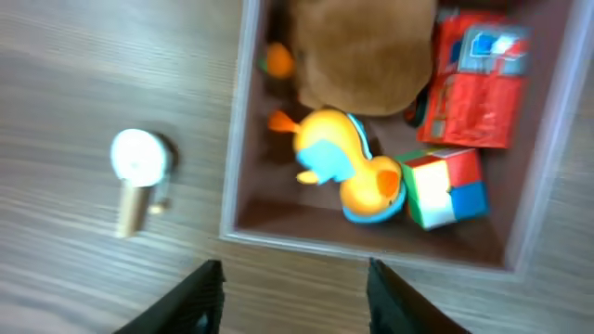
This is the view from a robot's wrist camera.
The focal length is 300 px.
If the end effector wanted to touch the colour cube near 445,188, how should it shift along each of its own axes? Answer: Move 0.110m right, 0.039m down and 0.121m forward.
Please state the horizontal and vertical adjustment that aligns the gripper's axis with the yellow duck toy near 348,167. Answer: The gripper should go 0.039m right and 0.027m down.
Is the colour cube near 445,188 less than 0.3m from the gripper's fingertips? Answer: yes
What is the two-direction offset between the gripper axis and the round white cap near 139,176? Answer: Move the gripper 0.139m left and 0.052m down.
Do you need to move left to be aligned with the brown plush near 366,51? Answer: no
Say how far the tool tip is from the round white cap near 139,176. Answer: It's 0.221m.
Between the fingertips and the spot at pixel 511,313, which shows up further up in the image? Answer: The fingertips are further up in the image.
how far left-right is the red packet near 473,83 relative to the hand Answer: Just about 0.114m right.
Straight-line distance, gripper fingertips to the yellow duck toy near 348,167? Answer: approx 0.140m
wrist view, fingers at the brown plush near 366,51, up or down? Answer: It's up.
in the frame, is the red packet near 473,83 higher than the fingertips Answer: Yes.
